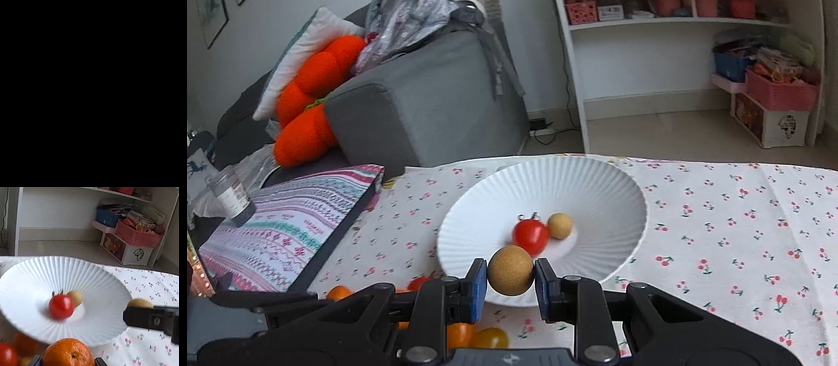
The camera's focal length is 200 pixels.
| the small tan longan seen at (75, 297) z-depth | 0.313 meters |
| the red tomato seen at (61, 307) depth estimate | 0.281 meters |
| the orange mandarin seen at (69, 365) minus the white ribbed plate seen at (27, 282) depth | -0.200 meters |
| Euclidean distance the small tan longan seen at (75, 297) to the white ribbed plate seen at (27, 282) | 0.085 meters |
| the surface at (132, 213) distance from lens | 1.268 meters |
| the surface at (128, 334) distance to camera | 0.313 meters |
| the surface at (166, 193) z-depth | 1.226 meters |
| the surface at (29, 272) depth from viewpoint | 0.333 meters |
